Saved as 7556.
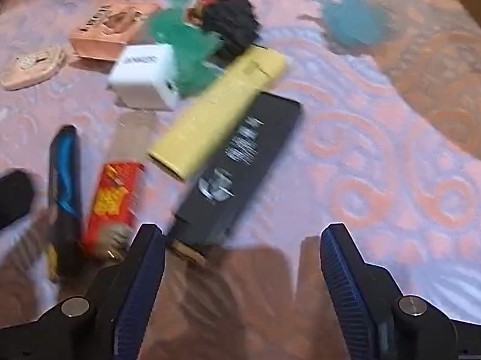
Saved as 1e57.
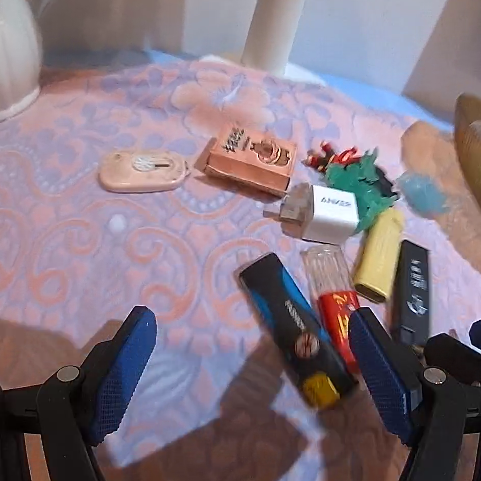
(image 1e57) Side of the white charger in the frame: right.
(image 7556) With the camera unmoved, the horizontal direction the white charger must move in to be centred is right.
